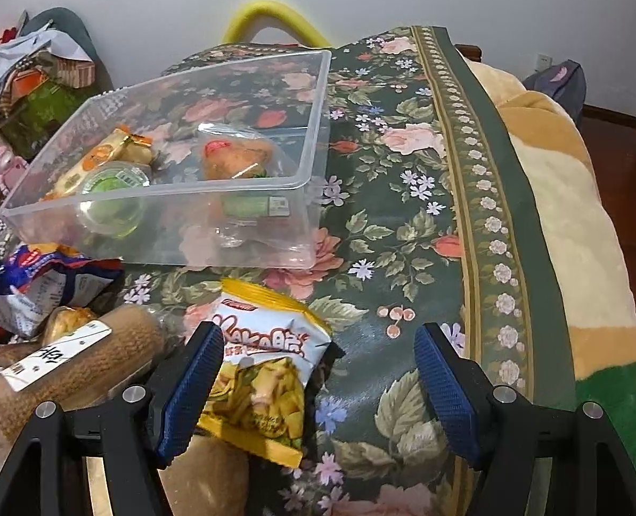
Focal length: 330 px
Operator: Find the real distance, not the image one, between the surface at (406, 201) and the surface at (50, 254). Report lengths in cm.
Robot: 22.8
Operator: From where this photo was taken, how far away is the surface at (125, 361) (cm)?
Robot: 12.7
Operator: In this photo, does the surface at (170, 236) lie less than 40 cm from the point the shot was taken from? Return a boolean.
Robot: True
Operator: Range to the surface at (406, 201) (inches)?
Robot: 8.3
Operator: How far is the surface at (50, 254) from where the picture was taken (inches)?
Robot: 5.8
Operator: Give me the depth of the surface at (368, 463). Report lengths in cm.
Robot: 12.4
